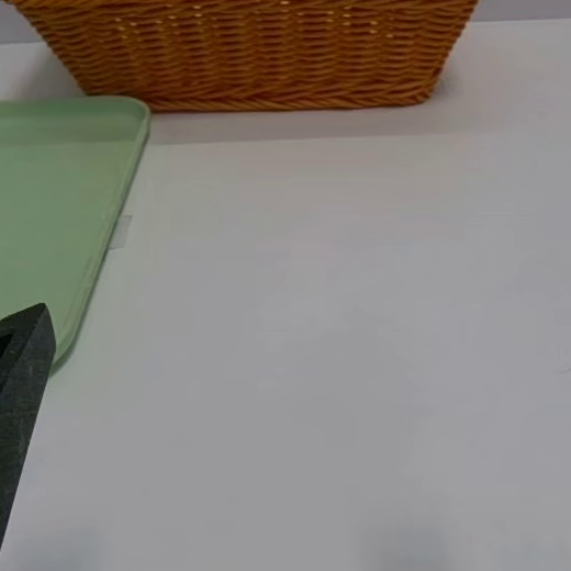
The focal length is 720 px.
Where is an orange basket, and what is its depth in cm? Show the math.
Location: (185, 32)
Opposite edges: (41, 34), (459, 34)
Size in pixels = 459 - 41 = 418 px
Actual size ~ 24.5 cm
Depth = focal length * actual size / size in pixels = 720 * 24.5 / 418 = 42.2 cm
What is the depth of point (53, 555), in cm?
21.9
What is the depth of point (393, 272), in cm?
32.1
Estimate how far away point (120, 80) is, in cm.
44.9
